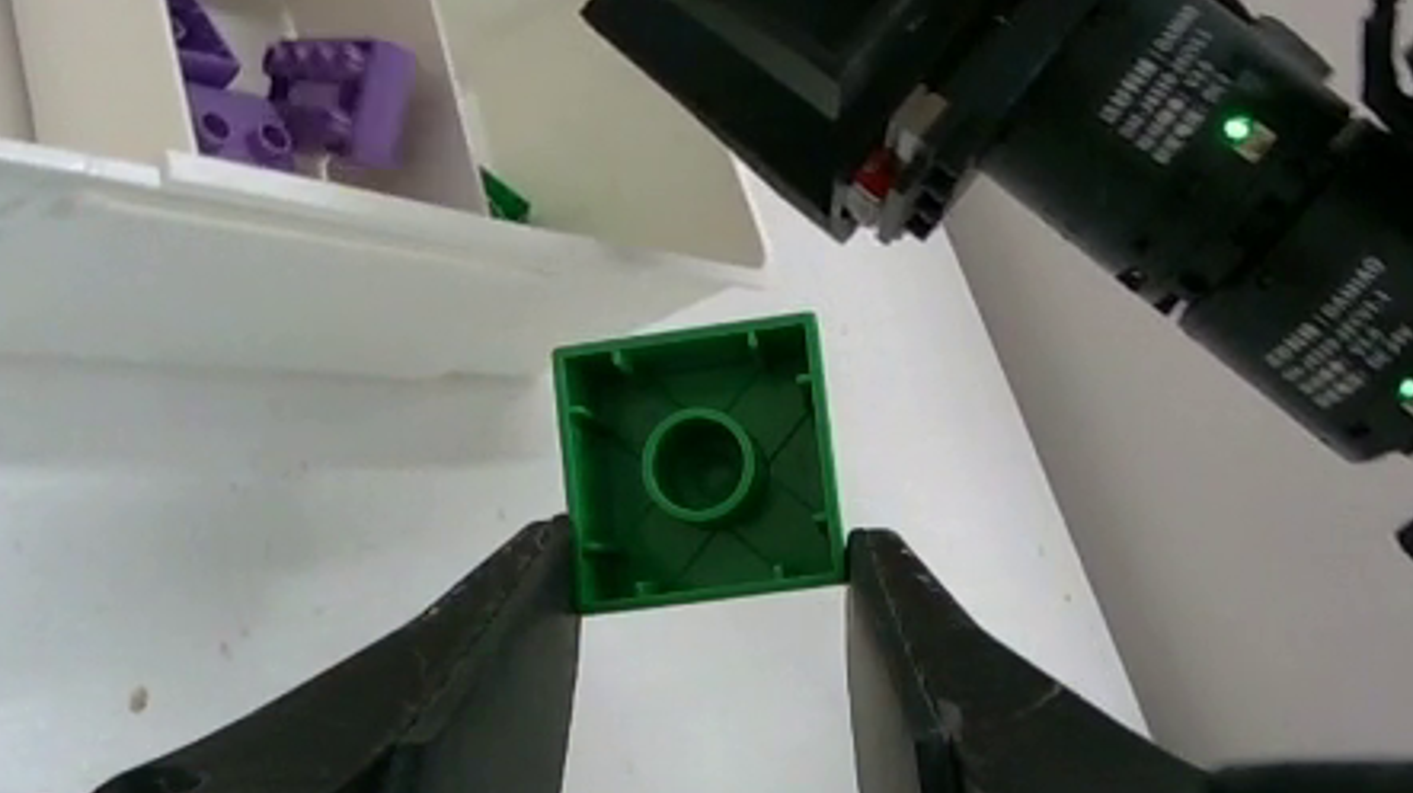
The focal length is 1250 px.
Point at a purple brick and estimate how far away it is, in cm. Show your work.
Position in the image: (343, 87)
Endpoints: (326, 153), (343, 39)
Apparent size = sqrt((343 - 326)**2 + (153 - 39)**2) = 115 px
Physical size ~ 3.0 cm
Distance = focal length * physical size / apparent size = 1250 * 3.0 / 115 = 32.6 cm
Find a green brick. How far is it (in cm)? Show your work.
Position in the image: (698, 465)
Endpoints: (682, 332), (714, 599)
Apparent size = sqrt((714 - 682)**2 + (599 - 332)**2) = 269 px
Physical size ~ 3.2 cm
Distance = focal length * physical size / apparent size = 1250 * 3.2 / 269 = 14.9 cm
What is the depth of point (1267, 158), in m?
0.24
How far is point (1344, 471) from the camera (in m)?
0.70
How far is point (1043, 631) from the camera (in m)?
0.66
